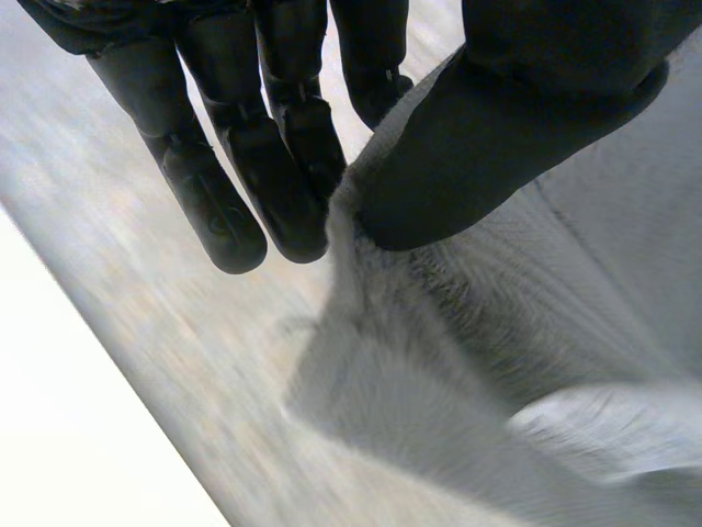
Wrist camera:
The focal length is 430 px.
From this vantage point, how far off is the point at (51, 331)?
59.3 centimetres
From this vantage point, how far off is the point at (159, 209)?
60.9 centimetres
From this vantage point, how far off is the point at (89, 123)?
65.1 centimetres
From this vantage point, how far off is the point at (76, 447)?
55.4 centimetres
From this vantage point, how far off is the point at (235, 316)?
56.6 centimetres
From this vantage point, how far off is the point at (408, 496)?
49.6 centimetres
